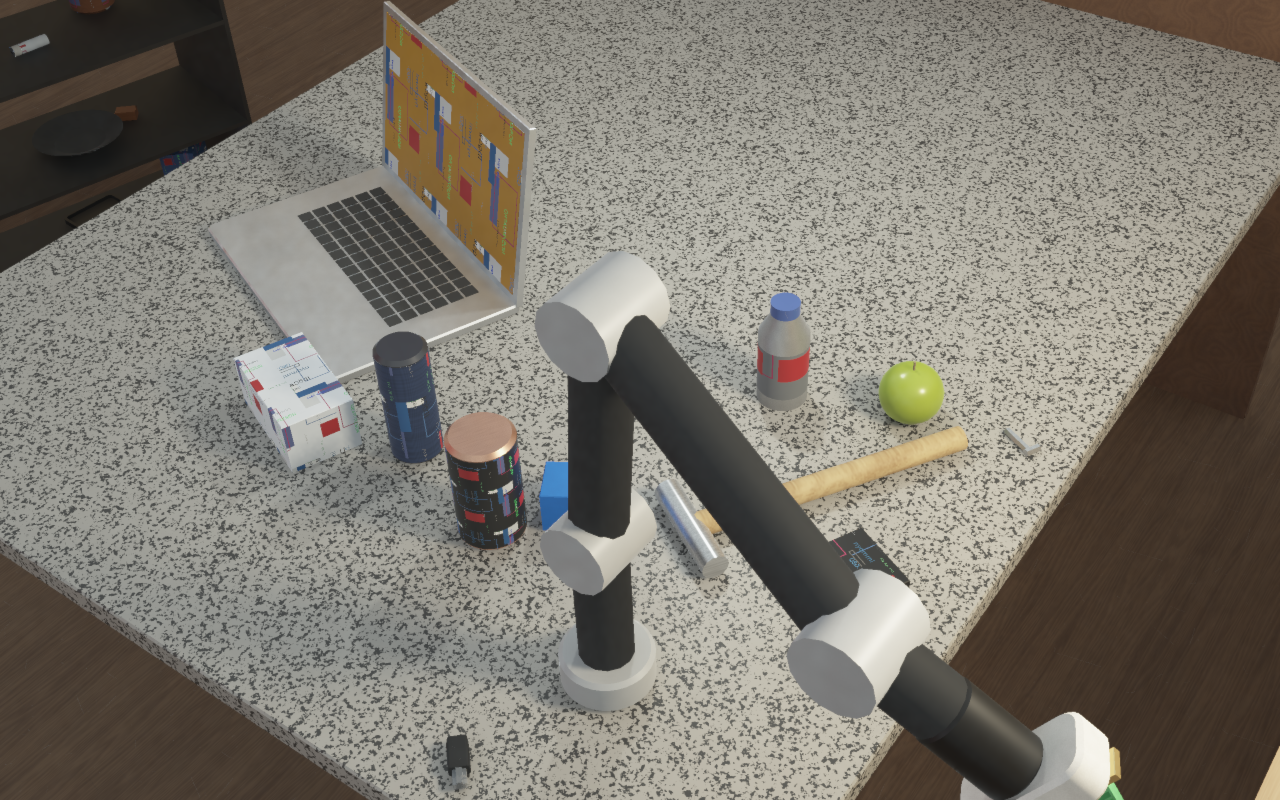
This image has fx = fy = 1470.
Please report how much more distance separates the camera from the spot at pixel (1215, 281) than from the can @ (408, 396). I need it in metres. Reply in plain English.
The spot at pixel (1215, 281) is 0.86 m farther back.
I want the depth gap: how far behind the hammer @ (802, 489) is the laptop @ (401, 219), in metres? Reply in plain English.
It's 0.38 m deeper.
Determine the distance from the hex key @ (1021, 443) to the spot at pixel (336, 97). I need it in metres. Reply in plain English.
Roughly 1.08 m in a straight line.
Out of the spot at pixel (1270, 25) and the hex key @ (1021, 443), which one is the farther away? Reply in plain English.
Probably the spot at pixel (1270, 25).
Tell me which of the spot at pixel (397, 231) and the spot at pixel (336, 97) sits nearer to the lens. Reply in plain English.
Looks like the spot at pixel (397, 231).
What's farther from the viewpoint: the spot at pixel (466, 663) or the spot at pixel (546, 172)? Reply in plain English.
Probably the spot at pixel (546, 172).
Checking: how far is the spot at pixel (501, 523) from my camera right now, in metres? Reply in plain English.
Maybe 1.36 m.
